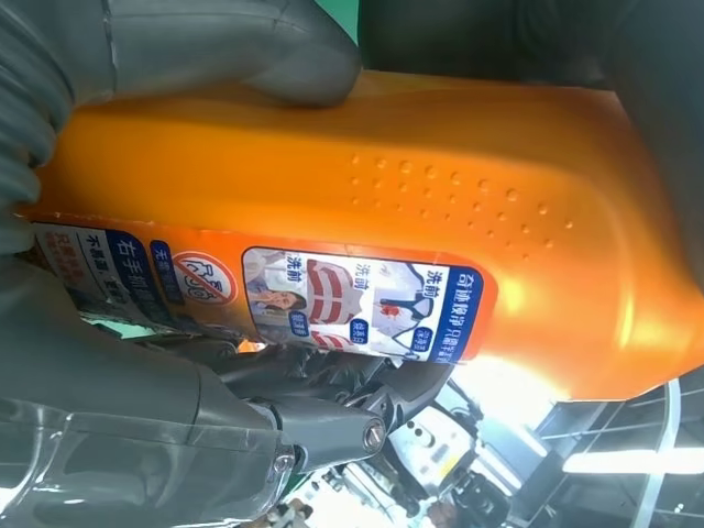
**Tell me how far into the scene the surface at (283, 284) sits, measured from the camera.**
11.0 cm.

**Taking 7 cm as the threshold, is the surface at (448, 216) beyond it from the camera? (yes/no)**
Yes.

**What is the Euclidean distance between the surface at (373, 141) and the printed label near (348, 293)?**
3.5 cm.

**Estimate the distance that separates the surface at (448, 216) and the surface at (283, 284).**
4.1 cm.

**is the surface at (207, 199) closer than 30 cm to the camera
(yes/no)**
Yes.

